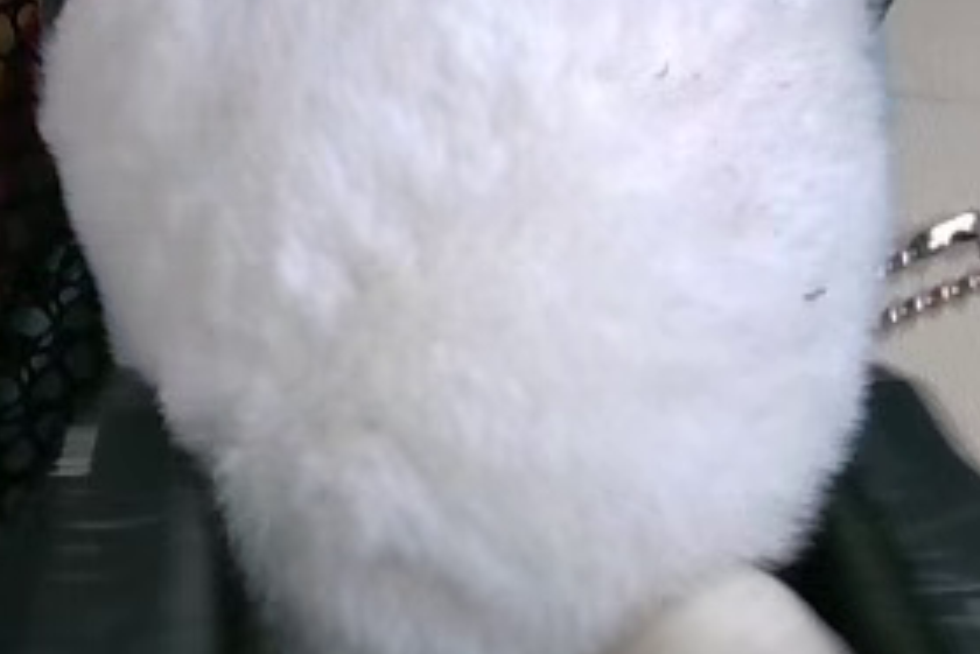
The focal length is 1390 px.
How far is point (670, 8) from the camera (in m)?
0.067
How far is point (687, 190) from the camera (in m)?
0.065
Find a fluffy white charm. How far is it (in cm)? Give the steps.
Position in the image: (470, 89)
Endpoints: (102, 288), (875, 293)
Size in pixels = √((875 - 102)² + (293 - 288)²) = 773 px
Physical size ≈ 3.9 cm
Depth = focal length · physical size / size in pixels = 1390 · 3.9 / 773 = 7.0 cm
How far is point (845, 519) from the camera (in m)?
0.069
